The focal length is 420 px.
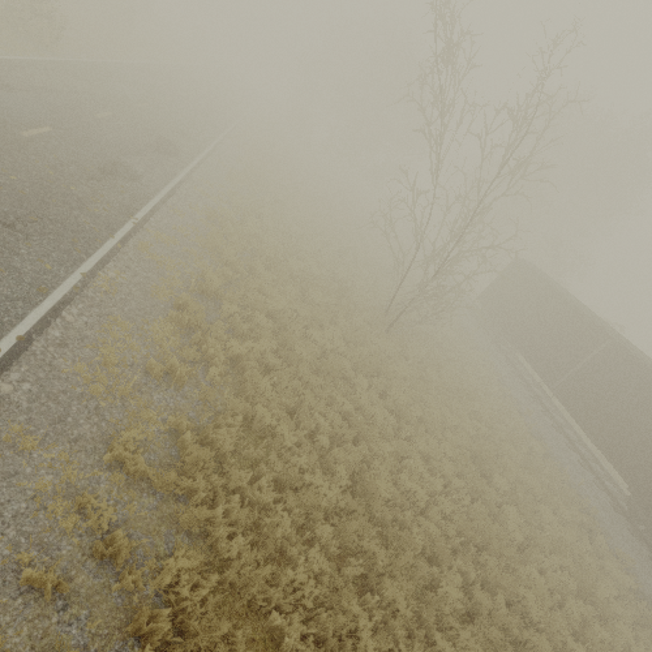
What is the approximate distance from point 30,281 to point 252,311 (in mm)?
5487

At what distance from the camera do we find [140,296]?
31.8ft

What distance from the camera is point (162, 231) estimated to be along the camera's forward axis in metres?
12.7

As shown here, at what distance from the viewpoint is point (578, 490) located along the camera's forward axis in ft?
54.8

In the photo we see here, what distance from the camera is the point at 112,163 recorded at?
13513 mm

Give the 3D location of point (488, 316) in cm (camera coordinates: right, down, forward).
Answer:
(1082, -71, 2815)

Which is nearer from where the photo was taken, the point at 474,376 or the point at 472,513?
the point at 472,513

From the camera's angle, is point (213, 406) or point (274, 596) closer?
point (274, 596)

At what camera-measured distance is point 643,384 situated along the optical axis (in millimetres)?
17443

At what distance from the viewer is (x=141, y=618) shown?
194 inches

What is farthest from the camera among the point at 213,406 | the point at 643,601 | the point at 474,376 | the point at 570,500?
the point at 474,376

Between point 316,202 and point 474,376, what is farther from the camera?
point 316,202

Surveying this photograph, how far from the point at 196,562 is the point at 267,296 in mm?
8940

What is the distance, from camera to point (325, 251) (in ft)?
67.0

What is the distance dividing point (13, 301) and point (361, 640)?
26.2ft

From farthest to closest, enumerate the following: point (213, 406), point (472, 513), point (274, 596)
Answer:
1. point (472, 513)
2. point (213, 406)
3. point (274, 596)

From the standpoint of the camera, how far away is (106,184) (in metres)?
12.2

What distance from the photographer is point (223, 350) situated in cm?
1021

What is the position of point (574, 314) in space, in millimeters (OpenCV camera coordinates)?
(12658, -609, 21602)
